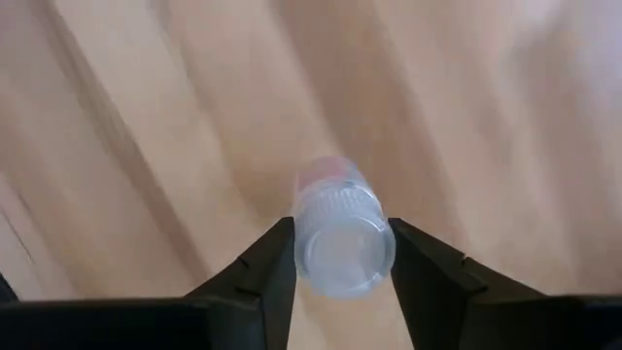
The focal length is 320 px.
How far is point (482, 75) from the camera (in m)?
0.158
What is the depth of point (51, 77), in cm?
15.0
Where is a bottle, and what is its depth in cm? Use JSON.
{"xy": [344, 247], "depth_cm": 8.9}
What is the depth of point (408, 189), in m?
0.166
